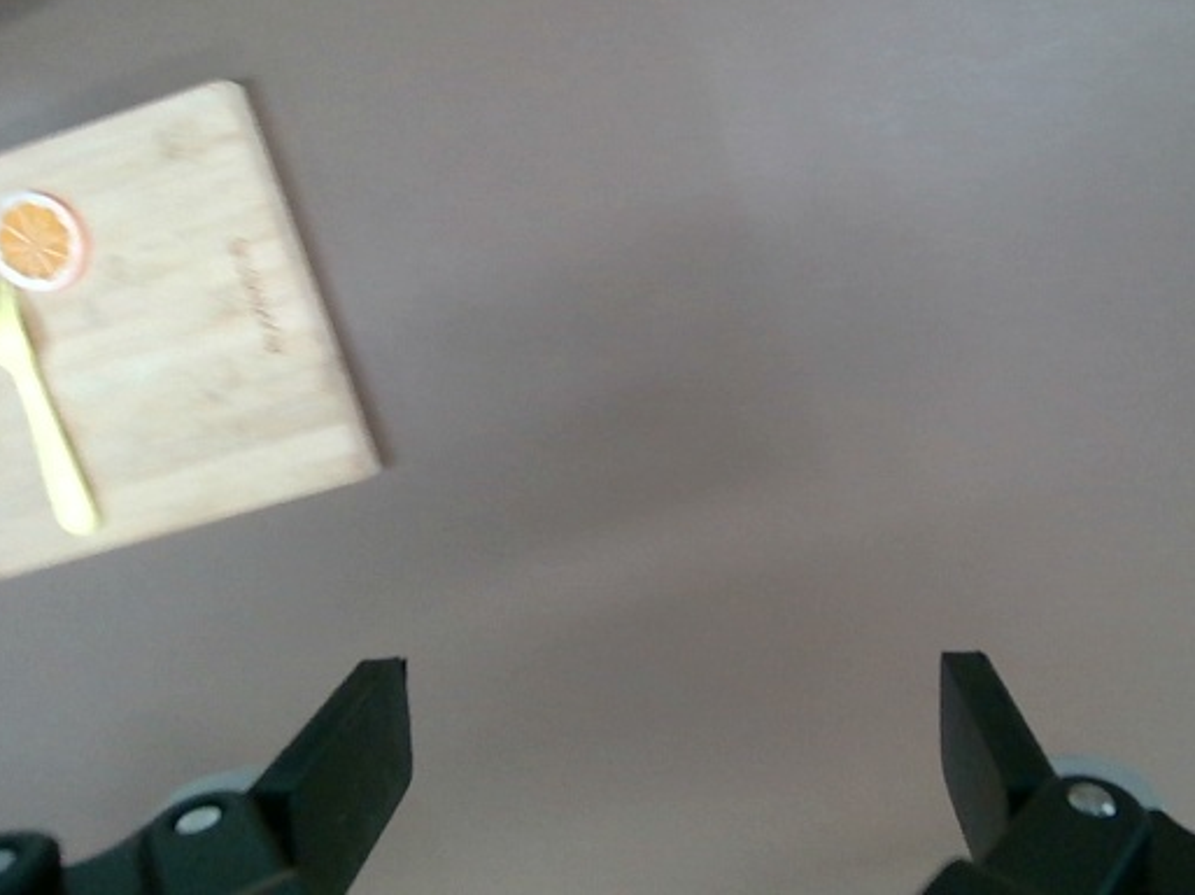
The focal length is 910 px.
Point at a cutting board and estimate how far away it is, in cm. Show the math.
Position in the image: (194, 369)
Edge pixels: (72, 132), (183, 527)
Apparent span = √((183 − 72)² + (527 − 132)²) = 410 px
Real span ≈ 24.4 cm
Distance = focal length × real span ÷ apparent span = 910 × 24.4 ÷ 410 = 54.2 cm
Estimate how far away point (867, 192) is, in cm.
49.6
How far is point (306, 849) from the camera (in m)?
0.115
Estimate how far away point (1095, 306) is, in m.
0.497
